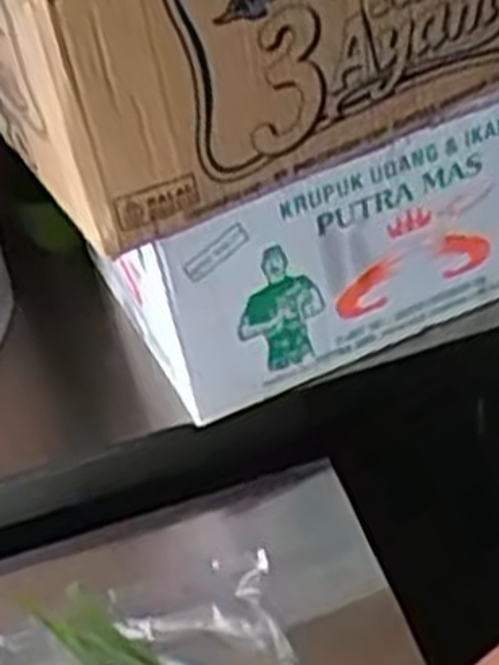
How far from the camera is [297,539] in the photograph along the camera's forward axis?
1.018 metres

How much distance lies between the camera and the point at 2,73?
78.5cm

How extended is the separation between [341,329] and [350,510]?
18.2cm

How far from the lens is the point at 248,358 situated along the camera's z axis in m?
0.921

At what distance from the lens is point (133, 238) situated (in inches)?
31.64

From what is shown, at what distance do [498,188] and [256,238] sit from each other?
209 millimetres

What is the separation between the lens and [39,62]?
724 millimetres

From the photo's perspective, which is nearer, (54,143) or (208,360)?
(54,143)

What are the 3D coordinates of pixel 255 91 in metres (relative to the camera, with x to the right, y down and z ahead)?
(0.004, -0.157, 0.778)

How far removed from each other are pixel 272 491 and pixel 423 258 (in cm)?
23.2

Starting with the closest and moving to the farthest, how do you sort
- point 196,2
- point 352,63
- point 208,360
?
point 196,2 < point 352,63 < point 208,360

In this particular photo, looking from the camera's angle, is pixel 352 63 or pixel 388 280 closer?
pixel 352 63

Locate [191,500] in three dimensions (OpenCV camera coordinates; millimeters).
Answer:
(-46, 137, 972)

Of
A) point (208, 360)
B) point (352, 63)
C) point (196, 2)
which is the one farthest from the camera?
point (208, 360)

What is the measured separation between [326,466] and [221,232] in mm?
261

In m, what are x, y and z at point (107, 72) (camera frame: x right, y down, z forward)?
(-0.085, -0.158, 0.735)

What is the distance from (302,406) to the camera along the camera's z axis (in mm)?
968

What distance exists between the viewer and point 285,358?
3.067 feet

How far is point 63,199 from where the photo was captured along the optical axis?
815 mm

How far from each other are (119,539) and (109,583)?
4.0 cm

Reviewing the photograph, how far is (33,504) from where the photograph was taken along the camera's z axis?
951 millimetres

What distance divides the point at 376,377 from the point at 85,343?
1.181ft

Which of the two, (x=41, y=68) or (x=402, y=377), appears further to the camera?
(x=402, y=377)
